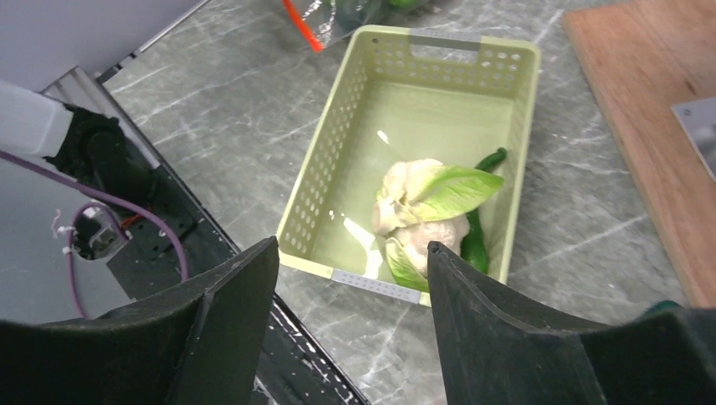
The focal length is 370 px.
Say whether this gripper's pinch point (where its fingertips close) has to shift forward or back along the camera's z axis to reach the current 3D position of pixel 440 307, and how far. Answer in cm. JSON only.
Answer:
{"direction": "back", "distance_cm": 2.9}

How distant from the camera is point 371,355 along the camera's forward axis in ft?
1.222

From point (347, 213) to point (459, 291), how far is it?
0.340 m

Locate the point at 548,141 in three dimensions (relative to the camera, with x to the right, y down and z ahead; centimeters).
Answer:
(21.8, -7.1, 43.3)

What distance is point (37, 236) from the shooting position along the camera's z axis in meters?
0.482

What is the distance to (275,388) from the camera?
371 mm

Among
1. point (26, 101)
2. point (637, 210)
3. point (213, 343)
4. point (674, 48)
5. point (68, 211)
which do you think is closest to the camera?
point (213, 343)

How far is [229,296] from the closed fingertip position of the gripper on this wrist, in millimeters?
61

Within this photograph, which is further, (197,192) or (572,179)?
(197,192)

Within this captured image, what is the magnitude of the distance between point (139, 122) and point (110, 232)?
0.173m

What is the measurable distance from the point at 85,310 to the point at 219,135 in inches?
10.59

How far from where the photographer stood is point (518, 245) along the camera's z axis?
0.392 m

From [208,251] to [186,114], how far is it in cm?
22.0

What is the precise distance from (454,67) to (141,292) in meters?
0.460

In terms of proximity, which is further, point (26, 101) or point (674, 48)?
point (674, 48)

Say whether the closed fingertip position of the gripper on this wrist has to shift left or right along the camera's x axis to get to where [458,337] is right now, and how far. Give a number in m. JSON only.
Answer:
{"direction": "right", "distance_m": 0.031}

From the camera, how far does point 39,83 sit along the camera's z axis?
1.919 feet

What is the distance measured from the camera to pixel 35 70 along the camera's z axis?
570 millimetres

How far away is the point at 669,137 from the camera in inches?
15.73

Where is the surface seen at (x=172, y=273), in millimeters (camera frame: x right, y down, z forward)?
(-229, 87, 434)

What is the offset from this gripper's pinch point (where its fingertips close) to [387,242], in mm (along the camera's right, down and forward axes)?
(28, 21, 201)

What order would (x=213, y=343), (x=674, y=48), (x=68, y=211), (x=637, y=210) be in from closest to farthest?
(x=213, y=343) < (x=637, y=210) < (x=674, y=48) < (x=68, y=211)

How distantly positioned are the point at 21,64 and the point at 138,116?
20.3 cm

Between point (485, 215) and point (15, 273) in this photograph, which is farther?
point (15, 273)

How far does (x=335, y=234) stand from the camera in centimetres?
42.5

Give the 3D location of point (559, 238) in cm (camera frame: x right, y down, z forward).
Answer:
(20.8, 4.0, 38.9)

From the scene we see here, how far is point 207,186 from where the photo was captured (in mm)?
481
